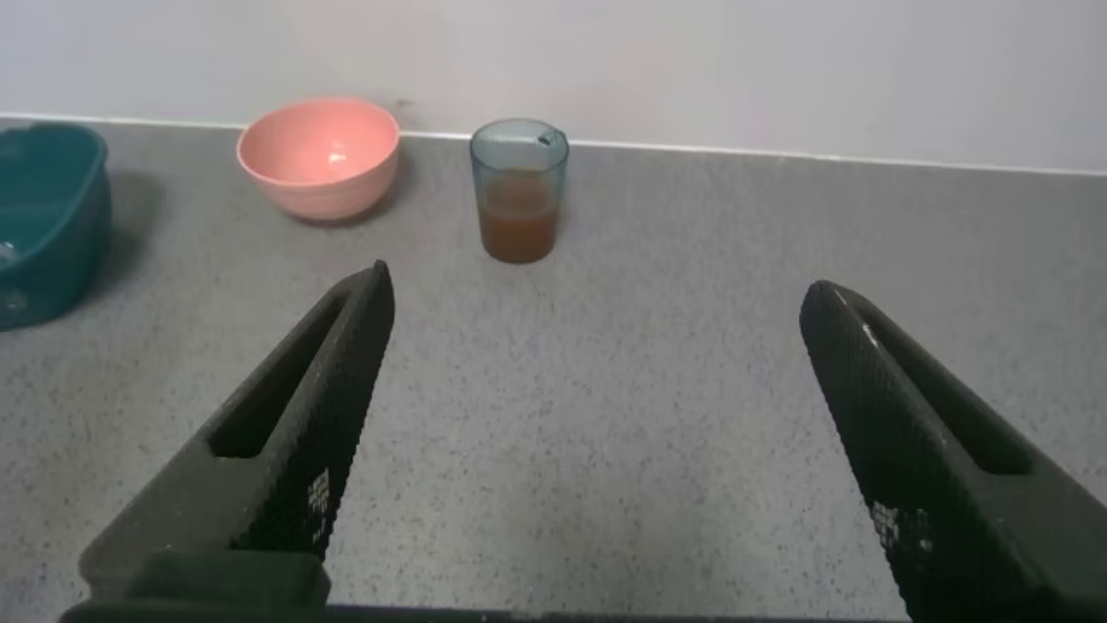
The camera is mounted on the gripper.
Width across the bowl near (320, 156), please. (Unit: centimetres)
14.6 cm.
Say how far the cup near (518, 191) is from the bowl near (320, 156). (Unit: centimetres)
24.7 cm.
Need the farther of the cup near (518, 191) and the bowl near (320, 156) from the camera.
The bowl.
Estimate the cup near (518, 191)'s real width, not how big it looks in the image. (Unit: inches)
2.9 in.
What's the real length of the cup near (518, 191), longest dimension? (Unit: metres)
0.131 m.
